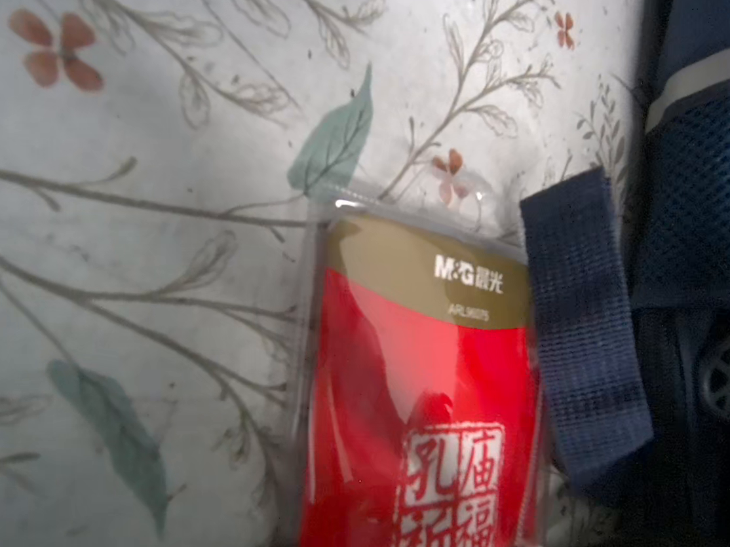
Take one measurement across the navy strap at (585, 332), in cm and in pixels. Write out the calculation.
Actual span ≈ 2.3 cm
Edges: (538, 341), (632, 325)
Apparent span = √((632 − 538)² + (341 − 325)²) = 95 px
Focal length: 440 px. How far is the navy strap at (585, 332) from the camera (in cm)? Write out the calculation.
Depth = focal length × actual span / apparent span = 440 × 2.3 / 95 = 10.7 cm
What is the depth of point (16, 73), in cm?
6.8
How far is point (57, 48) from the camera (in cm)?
7.1
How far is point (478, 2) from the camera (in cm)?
12.6
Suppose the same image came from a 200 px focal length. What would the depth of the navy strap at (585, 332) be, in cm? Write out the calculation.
Depth = focal length × actual span / apparent span = 200 × 2.3 / 95 = 4.8 cm
